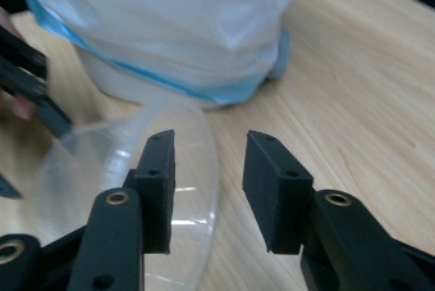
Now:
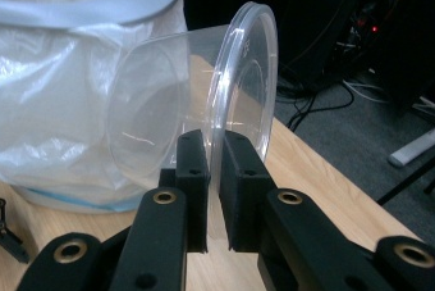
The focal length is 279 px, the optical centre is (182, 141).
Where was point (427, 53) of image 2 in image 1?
out of view
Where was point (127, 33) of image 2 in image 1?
out of view
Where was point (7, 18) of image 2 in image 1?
out of view
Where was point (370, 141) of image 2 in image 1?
out of view
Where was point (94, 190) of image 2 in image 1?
[197, 46]
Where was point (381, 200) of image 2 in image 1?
out of view
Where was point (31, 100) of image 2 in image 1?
out of view
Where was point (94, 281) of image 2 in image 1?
on the gripper
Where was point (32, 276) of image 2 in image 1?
on the gripper
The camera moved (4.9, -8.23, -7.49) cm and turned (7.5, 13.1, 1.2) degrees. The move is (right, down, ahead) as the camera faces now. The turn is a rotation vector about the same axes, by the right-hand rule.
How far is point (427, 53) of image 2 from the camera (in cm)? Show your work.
In image 1: out of view, so can't triangulate
Depth ~ 126.6 cm
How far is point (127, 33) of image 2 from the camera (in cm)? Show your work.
In image 1: out of view, so can't triangulate
Depth ~ 16.9 cm
